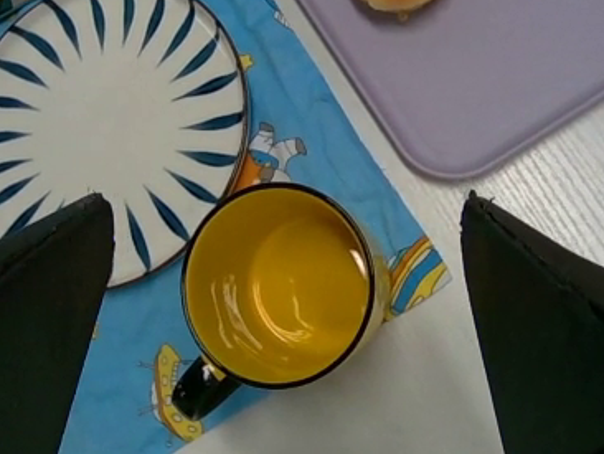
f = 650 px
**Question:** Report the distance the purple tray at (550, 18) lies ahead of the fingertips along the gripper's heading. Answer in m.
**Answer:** 0.201 metres

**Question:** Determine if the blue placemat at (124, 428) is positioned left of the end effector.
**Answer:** yes

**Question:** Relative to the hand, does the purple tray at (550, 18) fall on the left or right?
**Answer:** right

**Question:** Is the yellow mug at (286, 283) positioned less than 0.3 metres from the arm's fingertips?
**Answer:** yes

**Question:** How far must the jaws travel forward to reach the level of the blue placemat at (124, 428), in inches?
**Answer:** 0.9 inches

